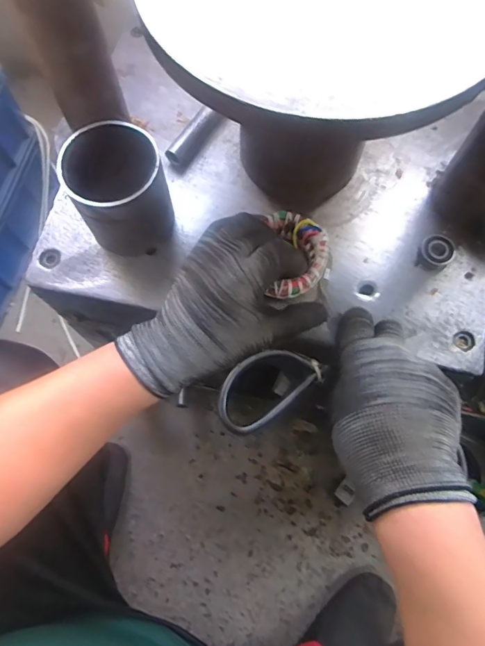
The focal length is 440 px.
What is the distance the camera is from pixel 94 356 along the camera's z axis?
35.0 cm

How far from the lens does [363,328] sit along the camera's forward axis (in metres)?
0.340

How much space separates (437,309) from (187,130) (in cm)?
31.6

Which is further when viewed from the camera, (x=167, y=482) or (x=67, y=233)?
(x=167, y=482)

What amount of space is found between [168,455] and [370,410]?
0.541 m

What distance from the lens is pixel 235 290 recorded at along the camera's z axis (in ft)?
1.031

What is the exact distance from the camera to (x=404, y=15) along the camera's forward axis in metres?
0.282

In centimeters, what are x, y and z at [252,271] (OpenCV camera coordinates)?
(0.7, -3.7, 31.8)

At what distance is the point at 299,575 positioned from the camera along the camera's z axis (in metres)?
0.727

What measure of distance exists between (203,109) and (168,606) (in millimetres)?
720

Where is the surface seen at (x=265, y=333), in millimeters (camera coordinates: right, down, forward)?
(18, 8, 345)

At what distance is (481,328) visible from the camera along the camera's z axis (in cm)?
42.3

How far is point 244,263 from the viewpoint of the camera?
0.319 meters

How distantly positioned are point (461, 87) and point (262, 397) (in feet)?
1.979

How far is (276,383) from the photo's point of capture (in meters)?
0.791

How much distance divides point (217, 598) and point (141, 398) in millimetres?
535

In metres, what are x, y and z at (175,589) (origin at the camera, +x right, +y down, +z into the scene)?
(-0.108, 0.427, 0.711)

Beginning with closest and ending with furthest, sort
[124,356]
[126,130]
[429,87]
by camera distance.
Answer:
1. [429,87]
2. [124,356]
3. [126,130]

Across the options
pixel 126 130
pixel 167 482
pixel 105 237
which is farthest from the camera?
pixel 167 482

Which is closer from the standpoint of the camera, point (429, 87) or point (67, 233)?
point (429, 87)

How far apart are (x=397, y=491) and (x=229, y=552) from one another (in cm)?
55.0

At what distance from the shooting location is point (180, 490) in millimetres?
764

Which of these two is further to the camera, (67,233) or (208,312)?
(67,233)
